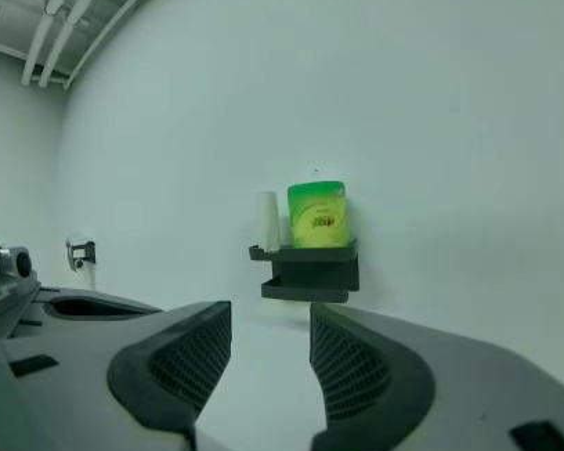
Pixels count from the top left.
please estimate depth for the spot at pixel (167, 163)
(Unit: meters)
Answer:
0.556
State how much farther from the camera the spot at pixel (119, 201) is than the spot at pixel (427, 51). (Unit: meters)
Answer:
0.409
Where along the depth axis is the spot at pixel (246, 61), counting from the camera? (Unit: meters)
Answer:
0.433
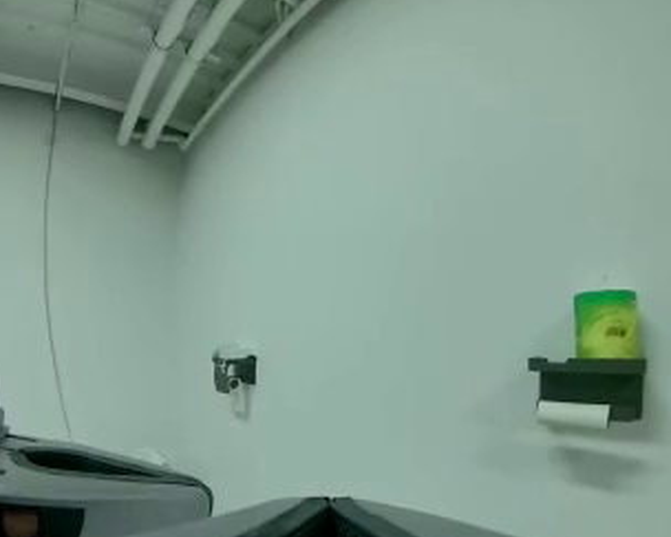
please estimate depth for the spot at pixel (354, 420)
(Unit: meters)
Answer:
0.818
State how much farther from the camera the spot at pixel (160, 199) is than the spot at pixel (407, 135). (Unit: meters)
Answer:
1.495
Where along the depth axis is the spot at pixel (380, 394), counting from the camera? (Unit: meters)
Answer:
0.771
